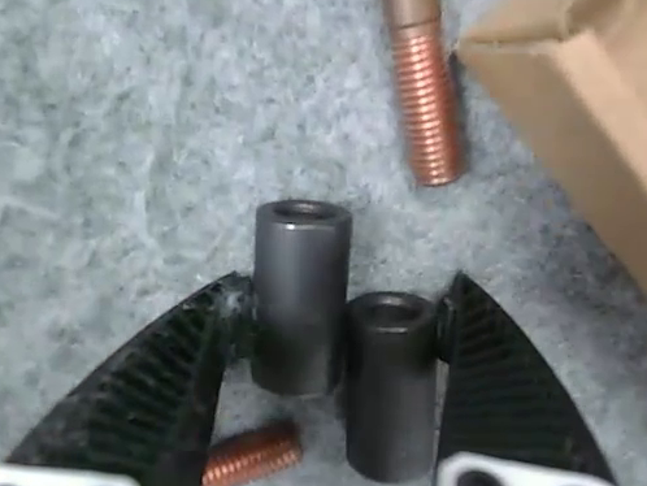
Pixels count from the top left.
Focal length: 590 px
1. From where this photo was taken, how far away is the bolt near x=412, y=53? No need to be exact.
About 4 inches.
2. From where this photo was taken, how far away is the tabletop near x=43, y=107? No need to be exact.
About 4 inches.
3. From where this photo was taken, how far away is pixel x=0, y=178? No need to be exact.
About 4 inches.
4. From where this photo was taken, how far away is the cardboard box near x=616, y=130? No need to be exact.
About 3 inches.
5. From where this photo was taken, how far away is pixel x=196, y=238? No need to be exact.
About 5 inches.
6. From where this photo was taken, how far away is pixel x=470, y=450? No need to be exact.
About 3 inches.
